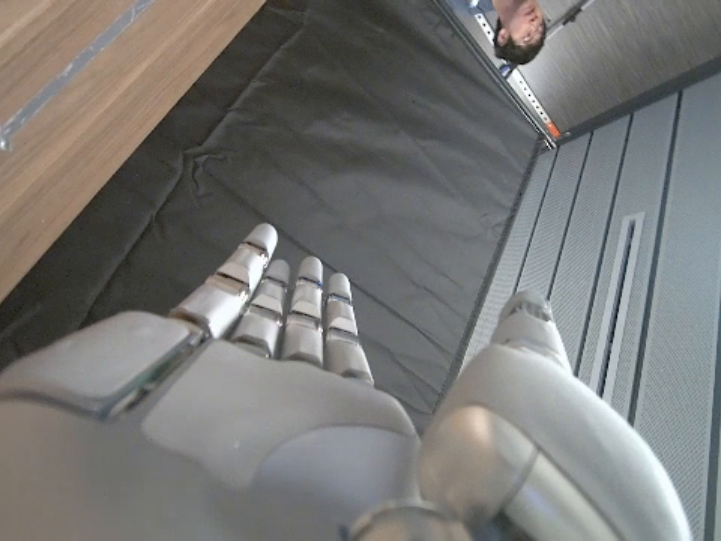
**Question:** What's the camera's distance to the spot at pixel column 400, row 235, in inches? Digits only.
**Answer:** 33.1

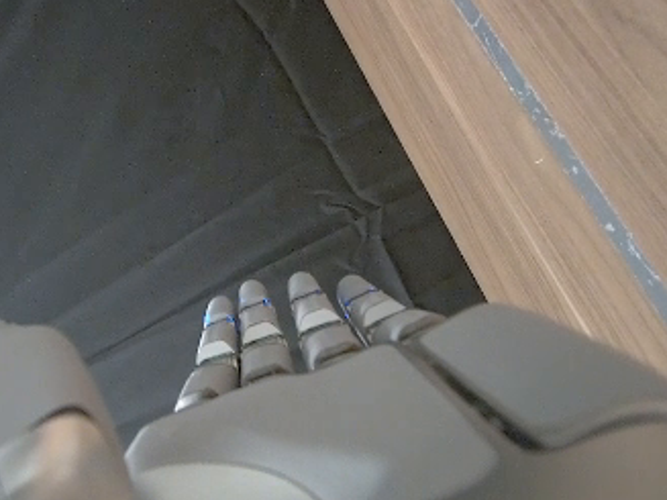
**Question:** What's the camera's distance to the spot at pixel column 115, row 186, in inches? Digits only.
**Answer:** 25.4

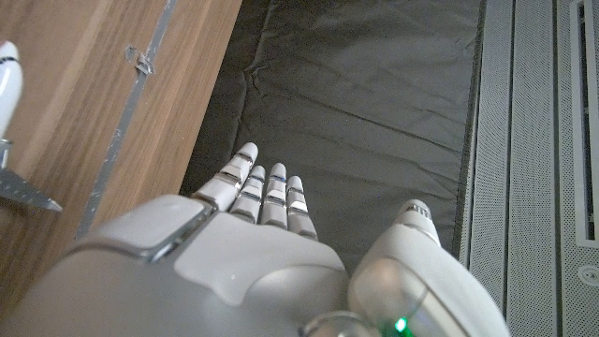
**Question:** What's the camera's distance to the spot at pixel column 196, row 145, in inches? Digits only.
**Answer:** 19.8

